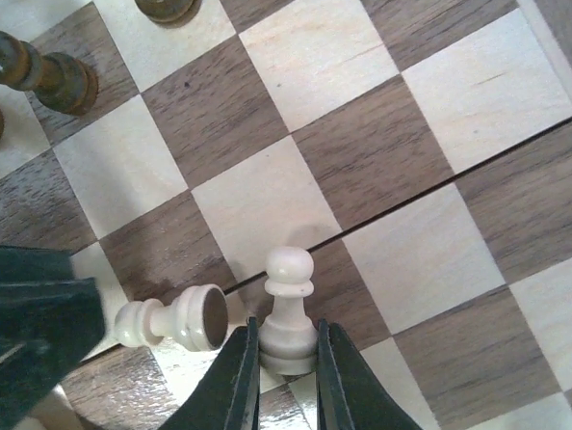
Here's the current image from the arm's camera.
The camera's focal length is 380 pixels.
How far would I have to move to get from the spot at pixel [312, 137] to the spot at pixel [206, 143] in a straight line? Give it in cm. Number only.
2.8

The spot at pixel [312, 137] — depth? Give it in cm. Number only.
9.6

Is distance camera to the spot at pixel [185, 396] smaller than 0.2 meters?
Yes

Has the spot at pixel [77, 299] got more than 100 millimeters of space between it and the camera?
No

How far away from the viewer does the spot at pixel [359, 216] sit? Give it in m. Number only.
0.096

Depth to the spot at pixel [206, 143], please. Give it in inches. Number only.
3.9

